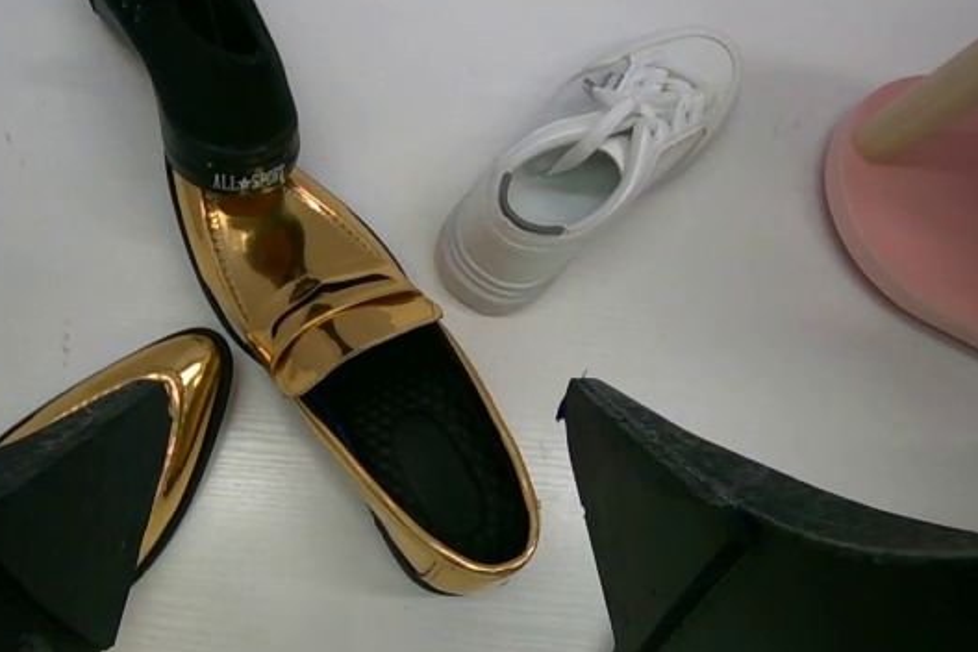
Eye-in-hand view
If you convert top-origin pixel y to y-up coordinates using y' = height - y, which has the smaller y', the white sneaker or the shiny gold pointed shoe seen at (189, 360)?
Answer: the shiny gold pointed shoe
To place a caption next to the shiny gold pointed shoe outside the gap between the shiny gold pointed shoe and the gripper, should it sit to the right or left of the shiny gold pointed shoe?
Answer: left
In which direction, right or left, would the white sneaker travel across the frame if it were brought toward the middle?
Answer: left
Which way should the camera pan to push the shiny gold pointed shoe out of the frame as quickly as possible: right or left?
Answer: right
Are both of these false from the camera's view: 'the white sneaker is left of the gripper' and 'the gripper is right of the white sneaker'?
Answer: yes
